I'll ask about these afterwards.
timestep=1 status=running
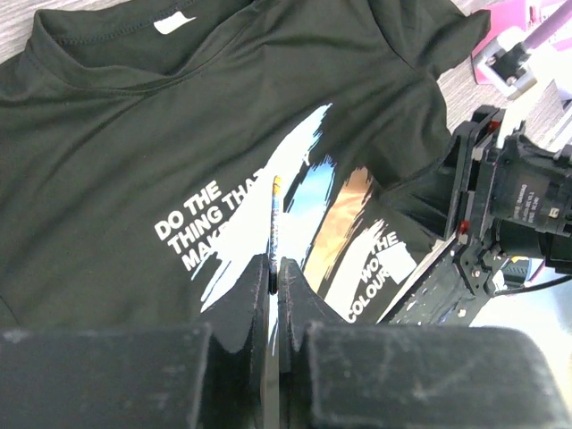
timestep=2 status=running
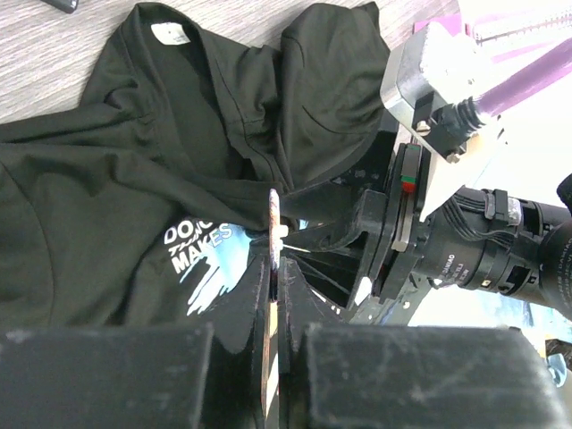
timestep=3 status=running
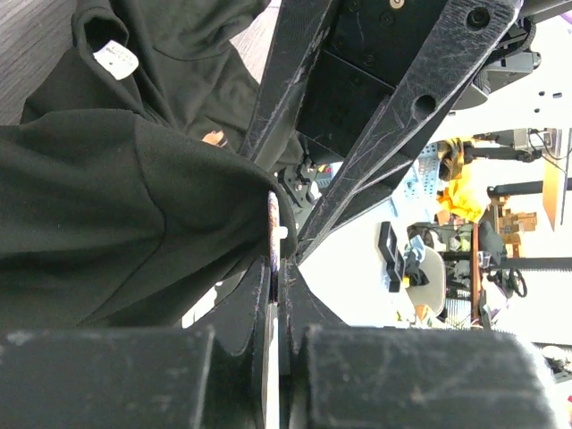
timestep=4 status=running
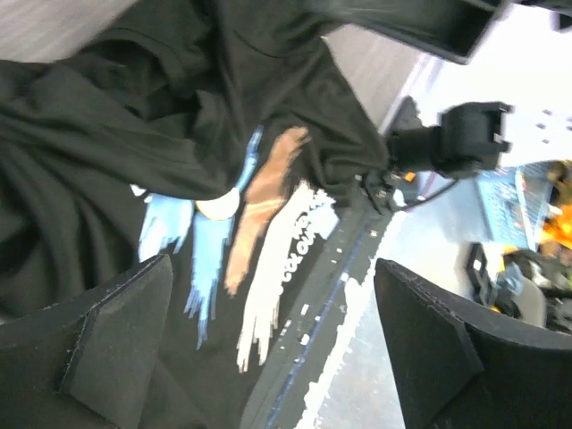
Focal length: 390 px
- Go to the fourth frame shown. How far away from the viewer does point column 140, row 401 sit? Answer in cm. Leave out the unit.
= 11.7
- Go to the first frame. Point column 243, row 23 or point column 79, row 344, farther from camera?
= point column 243, row 23
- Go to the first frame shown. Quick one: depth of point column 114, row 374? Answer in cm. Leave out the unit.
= 3.1
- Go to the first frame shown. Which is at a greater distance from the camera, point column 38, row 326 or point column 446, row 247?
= point column 446, row 247
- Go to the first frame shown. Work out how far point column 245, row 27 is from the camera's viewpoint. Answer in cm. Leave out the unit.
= 33.5
